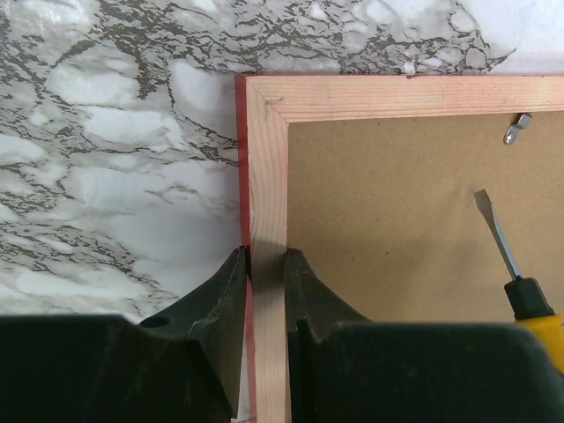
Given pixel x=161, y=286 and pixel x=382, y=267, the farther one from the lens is pixel x=382, y=267.
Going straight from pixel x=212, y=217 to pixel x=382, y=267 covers 9 centimetres.
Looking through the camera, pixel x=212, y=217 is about 15 centimetres away.
